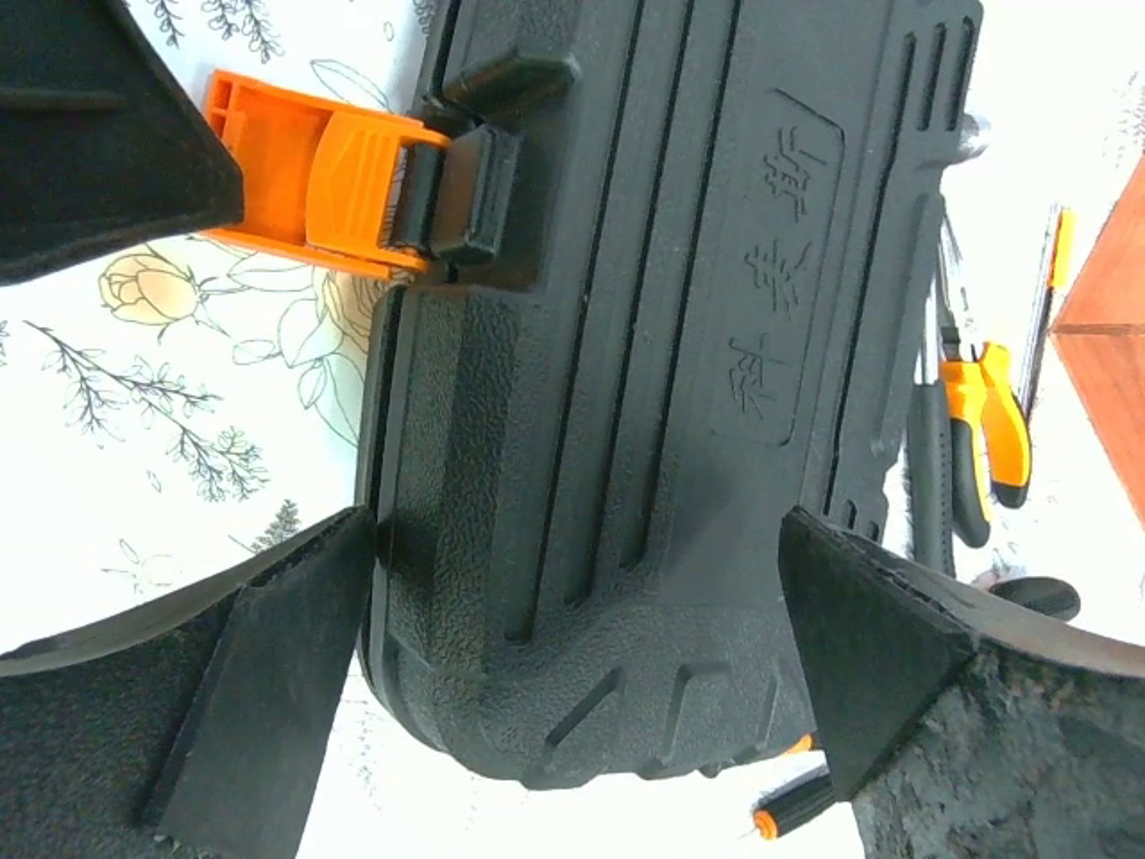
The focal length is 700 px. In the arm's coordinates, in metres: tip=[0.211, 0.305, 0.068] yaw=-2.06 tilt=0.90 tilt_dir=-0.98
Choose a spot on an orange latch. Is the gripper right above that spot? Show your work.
Orange latch: at (319, 160)
Where the gripper would land: (575, 525)
Offset right in the image: about -0.042 m
Offset up in the image: about 0.079 m
Image right, in the arm's axes = (cos(yaw), sin(yaw)) = (cos(-2.06), sin(-2.06)) = (-0.470, -0.883)
Image up, in the arm's axes = (-sin(yaw), cos(yaw)) = (0.883, -0.470)
Move = offset right * image right + offset up * image up = -0.042 * (-0.470, -0.883) + 0.079 * (0.883, -0.470) = (0.089, 0.000) m
Goal = tip + move = (0.211, 0.305) + (0.089, 0.000) = (0.300, 0.305) m
Distance to move = sqrt(0.089^2 + 0.000^2) = 0.089 m
Lined up (within 0.02 m)? 0.089 >= 0.02, so no
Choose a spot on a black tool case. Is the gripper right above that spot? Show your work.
Black tool case: at (677, 213)
Where the gripper would land: (575, 525)
Offset right in the image: about 0.022 m
Offset up in the image: about 0.066 m
Image right, in the arm's axes = (cos(yaw), sin(yaw)) = (cos(-2.06), sin(-2.06)) = (-0.470, -0.883)
Image up, in the arm's axes = (-sin(yaw), cos(yaw)) = (0.883, -0.470)
Move = offset right * image right + offset up * image up = 0.022 * (-0.470, -0.883) + 0.066 * (0.883, -0.470) = (0.048, -0.050) m
Goal = tip + move = (0.211, 0.305) + (0.048, -0.050) = (0.259, 0.255) m
Distance to move = sqrt(0.048^2 + (-0.050)^2) = 0.069 m
Lined up (within 0.02 m)? 0.069 >= 0.02, so no
